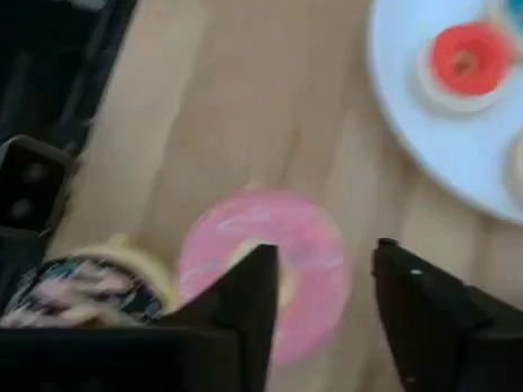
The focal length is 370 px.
Looking down the gripper's axis, how far ahead of the tips is the pink donut near (317,258)? Use centimetres. Number only.
5.1
My hand camera: how far up or down to the pink donut near (317,258) from my aim? Use centimetres.
3.3 down
